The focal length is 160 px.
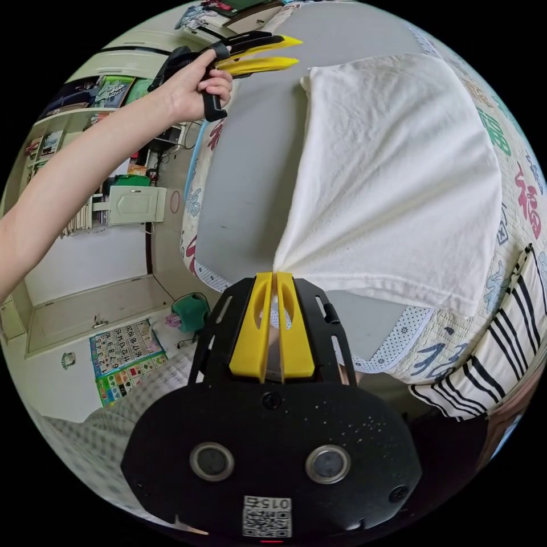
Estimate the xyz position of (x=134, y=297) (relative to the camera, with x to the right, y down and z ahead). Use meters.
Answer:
(-1.737, 0.239, 1.577)

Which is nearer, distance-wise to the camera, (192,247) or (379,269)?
(379,269)

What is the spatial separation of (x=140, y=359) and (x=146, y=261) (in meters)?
1.594

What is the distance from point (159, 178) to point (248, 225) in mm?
2126

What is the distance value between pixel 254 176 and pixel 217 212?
4.53 inches

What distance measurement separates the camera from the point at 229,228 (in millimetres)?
291

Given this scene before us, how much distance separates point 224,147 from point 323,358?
0.362 metres

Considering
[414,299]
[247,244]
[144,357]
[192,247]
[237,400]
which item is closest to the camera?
[237,400]

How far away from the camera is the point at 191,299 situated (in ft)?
4.078

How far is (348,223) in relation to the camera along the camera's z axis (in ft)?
0.546

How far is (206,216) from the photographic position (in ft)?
1.056

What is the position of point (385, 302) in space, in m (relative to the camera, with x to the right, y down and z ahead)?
(0.147, 0.031, 0.177)

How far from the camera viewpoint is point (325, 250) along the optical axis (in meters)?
0.177

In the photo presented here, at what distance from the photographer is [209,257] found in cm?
34.3

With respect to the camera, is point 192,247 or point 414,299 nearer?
point 414,299

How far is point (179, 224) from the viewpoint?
1.292m

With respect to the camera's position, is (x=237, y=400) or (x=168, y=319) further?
(x=168, y=319)

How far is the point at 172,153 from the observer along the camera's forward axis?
121.6 cm

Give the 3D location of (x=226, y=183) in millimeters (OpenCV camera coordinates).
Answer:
(-86, -178, 264)

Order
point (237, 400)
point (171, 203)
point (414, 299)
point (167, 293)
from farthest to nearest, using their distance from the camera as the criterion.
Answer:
point (167, 293)
point (171, 203)
point (414, 299)
point (237, 400)

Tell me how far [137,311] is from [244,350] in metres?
2.031

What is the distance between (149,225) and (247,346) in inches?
95.82

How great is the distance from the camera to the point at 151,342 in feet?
3.540
